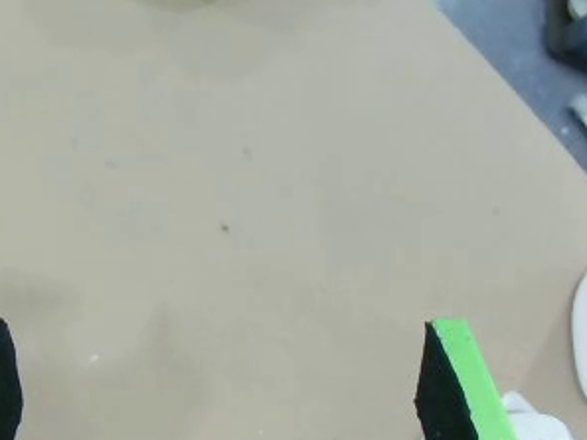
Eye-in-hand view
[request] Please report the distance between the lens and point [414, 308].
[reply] 48 cm
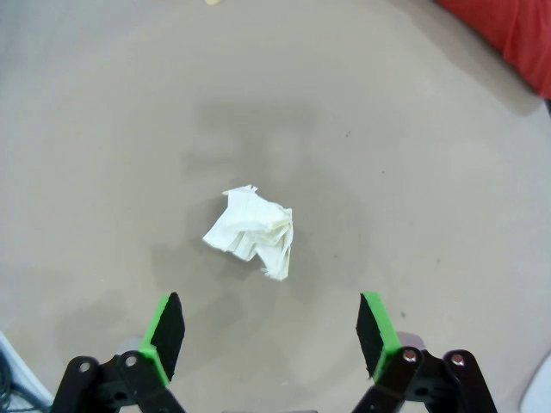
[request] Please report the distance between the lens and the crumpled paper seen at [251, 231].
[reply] 19 cm
